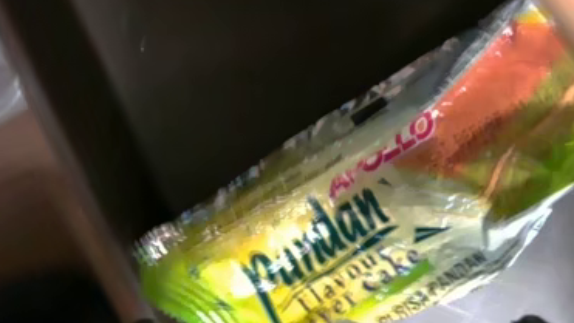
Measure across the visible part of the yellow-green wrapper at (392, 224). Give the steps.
Actual size: about 5.6 cm
Edges: (323, 119), (444, 301)
Size in the image = sqrt((444 - 323)^2 + (301 - 119)^2) = 219 px
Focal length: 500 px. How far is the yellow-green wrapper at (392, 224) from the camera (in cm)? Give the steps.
Distance from the camera = focal length * actual size / size in the image = 500 * 5.6 / 219 = 12.8 cm
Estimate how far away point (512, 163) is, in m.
0.118
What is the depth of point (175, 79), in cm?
13.1
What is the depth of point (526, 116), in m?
0.118
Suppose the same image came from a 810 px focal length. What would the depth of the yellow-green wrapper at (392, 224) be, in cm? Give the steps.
Distance from the camera = focal length * actual size / size in the image = 810 * 5.6 / 219 = 20.7 cm
